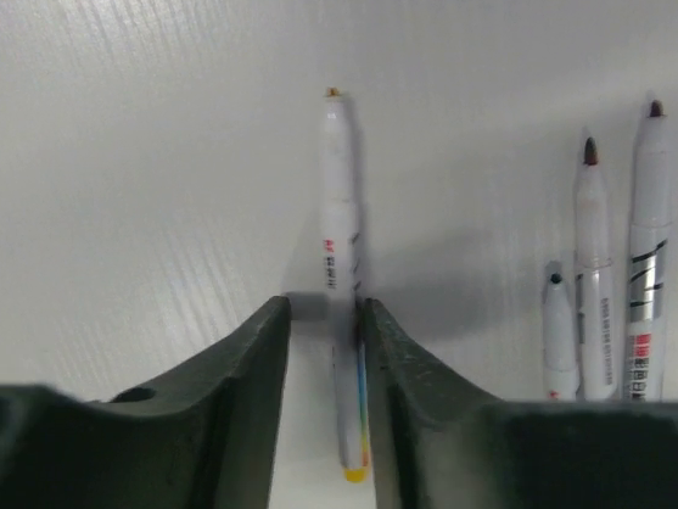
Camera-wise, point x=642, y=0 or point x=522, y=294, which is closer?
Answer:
point x=642, y=0
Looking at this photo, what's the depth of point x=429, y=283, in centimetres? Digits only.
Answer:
14.4
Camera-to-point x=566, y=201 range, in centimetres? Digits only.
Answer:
13.3
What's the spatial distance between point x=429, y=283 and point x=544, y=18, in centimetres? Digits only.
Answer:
7.7
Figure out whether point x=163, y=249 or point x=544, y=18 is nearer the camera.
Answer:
point x=544, y=18
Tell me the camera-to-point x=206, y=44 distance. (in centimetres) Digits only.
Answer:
12.4
